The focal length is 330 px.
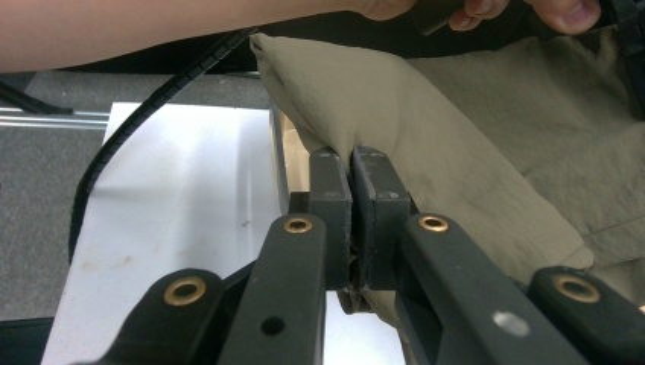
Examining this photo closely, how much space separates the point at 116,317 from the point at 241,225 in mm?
113

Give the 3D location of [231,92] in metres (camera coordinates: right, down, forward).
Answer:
(-0.369, -0.370, 1.356)

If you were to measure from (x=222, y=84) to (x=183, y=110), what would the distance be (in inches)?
42.79

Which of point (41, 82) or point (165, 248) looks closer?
point (165, 248)

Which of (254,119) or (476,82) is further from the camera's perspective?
(254,119)

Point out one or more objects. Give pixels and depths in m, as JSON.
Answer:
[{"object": "hem", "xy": [347, 139], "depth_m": 0.122}]

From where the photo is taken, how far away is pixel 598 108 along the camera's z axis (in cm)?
19.0

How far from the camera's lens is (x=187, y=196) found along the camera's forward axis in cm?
30.5

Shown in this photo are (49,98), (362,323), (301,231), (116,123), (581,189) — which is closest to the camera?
(301,231)

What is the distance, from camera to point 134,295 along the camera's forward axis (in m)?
0.246

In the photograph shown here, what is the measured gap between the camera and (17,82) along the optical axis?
116.4cm

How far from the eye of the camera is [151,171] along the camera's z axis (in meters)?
0.313

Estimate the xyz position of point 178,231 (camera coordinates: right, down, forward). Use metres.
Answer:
(-0.123, 0.043, 0.283)

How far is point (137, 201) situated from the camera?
292 mm

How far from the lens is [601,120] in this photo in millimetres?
189

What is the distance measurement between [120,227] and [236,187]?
102 millimetres

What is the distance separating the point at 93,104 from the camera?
3.877ft

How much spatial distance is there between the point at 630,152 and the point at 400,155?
14.0 centimetres
